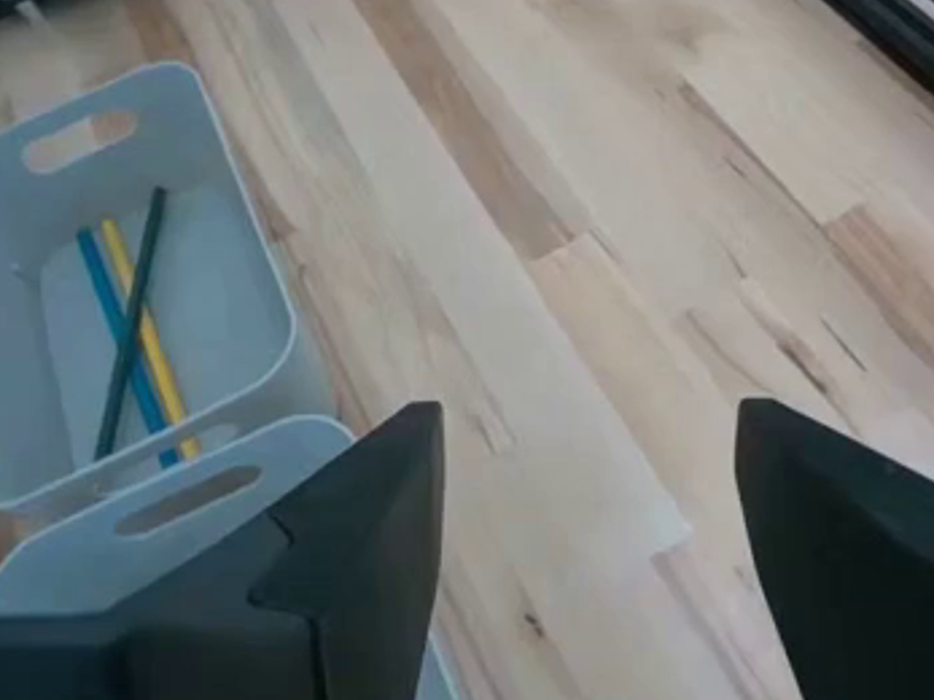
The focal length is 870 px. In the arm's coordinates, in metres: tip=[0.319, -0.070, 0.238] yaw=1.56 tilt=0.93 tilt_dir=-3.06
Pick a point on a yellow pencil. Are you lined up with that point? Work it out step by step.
Yellow pencil: pixel (111, 230)
Where the gripper would land if lowered vertically: (625, 693)
Error right in the picture ~ -0.256 m
Error up in the picture ~ 0.229 m
Picture right, in the arm's axes = (cos(yaw), sin(yaw)) = (cos(1.56), sin(1.56)) = (0.011, 1.000)
Picture up, in the arm's axes = (-sin(yaw), cos(yaw)) = (-1.000, 0.011)
Move = error right * picture right + error up * picture up = -0.256 * (0.011, 1.000) + 0.229 * (-1.000, 0.011) = (-0.232, -0.253) m
Goal = tip + move = (0.319, -0.070) + (-0.232, -0.253) = (0.087, -0.323) m
Distance to move = sqrt((-0.232)**2 + (-0.253)**2) = 0.343 m
Lined up (within 0.02 m)? 0.343 >= 0.02, so no
